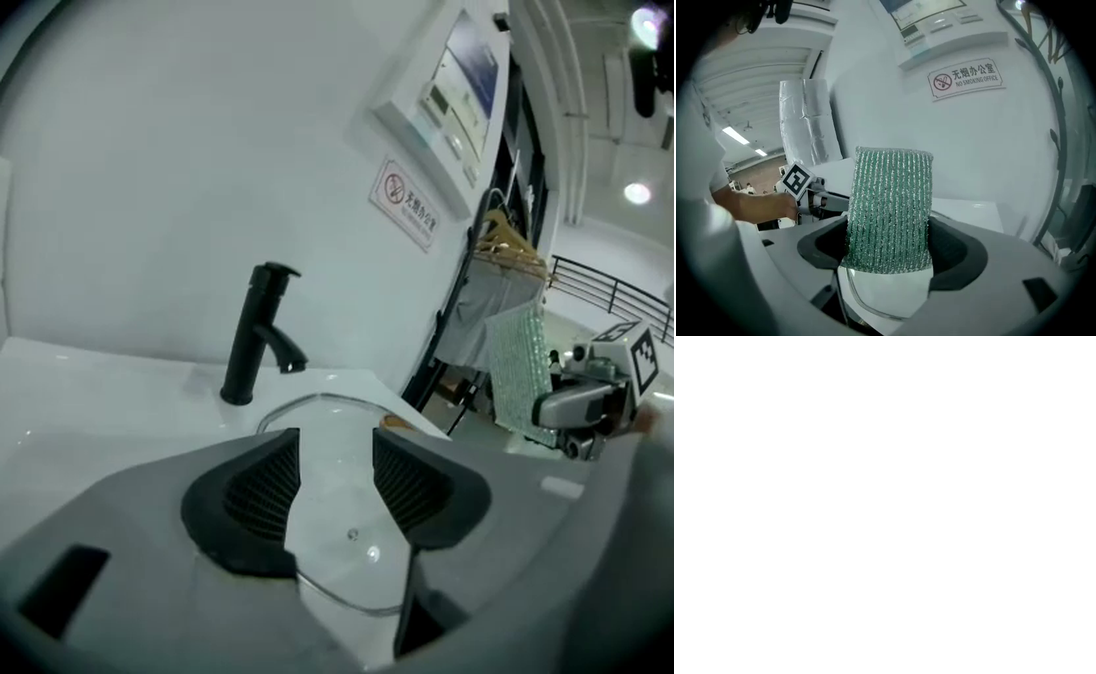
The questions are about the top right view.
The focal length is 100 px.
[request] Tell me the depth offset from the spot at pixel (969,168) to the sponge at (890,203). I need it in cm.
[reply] -19.5cm
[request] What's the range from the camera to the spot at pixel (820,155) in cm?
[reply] 56.8cm
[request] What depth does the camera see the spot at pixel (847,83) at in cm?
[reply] 54.5cm
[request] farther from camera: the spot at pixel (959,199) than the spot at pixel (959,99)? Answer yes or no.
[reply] Yes
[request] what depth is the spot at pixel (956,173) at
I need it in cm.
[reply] 30.9cm
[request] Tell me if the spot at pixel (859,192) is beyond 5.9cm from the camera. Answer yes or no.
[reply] Yes
